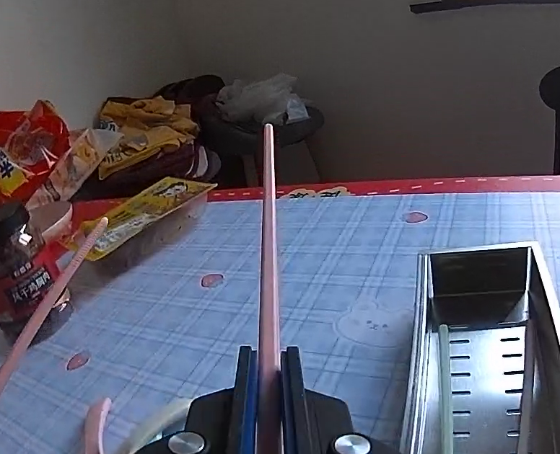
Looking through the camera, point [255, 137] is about 43.1 in away.
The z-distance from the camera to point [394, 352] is 12.0 in.
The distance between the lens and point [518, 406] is 9.0 in.
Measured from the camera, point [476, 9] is 38.6 in away.
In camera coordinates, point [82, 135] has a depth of 36.2 in.
